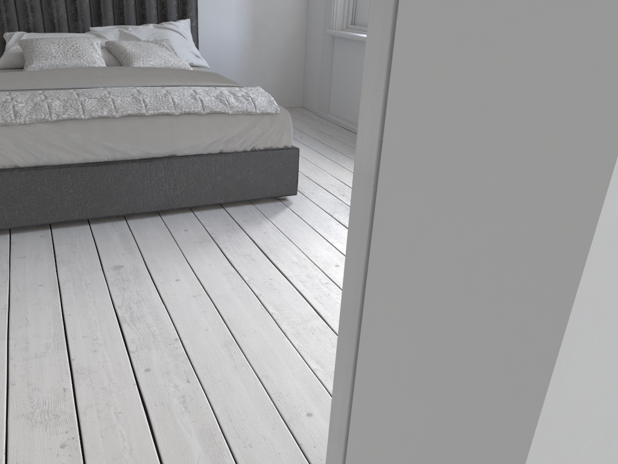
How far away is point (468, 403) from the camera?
0.44 meters

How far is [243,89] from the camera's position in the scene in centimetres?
303

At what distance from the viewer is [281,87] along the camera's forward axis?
5.54 metres

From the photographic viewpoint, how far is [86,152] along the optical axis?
251 cm

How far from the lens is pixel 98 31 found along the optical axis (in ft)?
13.5

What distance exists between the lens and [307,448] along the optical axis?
4.71 feet

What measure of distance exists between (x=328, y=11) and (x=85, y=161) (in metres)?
3.19

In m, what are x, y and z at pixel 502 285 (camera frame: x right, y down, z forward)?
(0.14, 0.04, 0.39)

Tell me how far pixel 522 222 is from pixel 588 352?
101 mm

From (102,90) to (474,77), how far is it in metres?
2.64

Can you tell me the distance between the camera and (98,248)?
244 centimetres

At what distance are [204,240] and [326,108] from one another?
118 inches

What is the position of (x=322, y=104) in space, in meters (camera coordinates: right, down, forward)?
(0.13, -1.24, 5.28)

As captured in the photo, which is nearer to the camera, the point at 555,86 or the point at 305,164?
the point at 555,86

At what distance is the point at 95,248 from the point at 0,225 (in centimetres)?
46

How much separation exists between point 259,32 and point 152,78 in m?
2.24

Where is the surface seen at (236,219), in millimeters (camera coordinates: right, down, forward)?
(-385, -59, 2836)

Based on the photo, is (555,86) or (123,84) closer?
(555,86)

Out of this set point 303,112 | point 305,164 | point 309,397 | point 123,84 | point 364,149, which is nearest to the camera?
point 364,149

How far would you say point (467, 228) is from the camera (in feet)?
1.35

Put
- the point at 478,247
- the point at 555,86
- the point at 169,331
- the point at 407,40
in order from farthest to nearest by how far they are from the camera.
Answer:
the point at 169,331
the point at 407,40
the point at 478,247
the point at 555,86

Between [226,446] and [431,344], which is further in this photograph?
[226,446]

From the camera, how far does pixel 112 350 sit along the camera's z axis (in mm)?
1770
